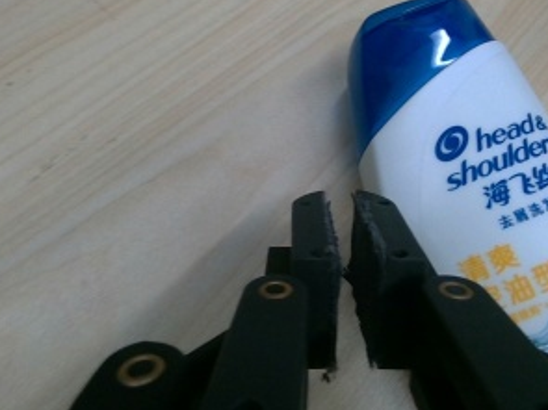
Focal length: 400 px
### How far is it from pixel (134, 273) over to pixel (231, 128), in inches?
2.2 inches

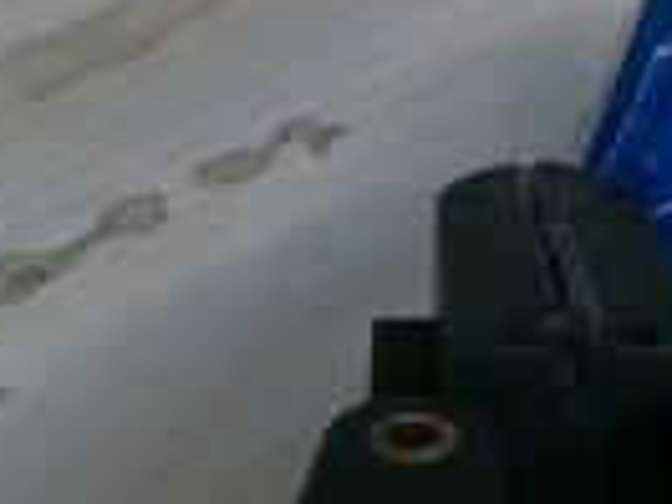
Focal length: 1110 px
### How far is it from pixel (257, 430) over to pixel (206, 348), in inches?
0.4 inches

